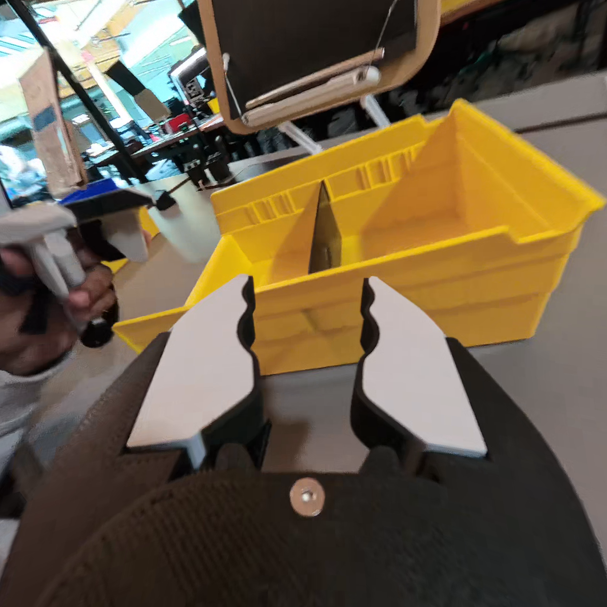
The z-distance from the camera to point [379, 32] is 30.6 centimetres.
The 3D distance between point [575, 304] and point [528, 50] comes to 380.7 centimetres.
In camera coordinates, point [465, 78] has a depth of 286.7 centimetres.
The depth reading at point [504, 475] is 5.8 centimetres.
